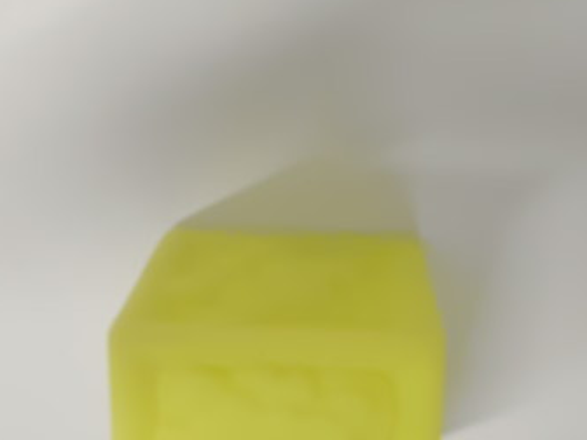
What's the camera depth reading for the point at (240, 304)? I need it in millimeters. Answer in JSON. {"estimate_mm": 152}
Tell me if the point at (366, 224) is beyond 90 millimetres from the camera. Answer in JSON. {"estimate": true}
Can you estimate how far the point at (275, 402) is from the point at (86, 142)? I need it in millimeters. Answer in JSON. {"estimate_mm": 74}
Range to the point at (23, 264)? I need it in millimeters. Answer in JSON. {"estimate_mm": 194}
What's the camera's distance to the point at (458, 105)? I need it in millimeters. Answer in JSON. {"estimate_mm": 179}
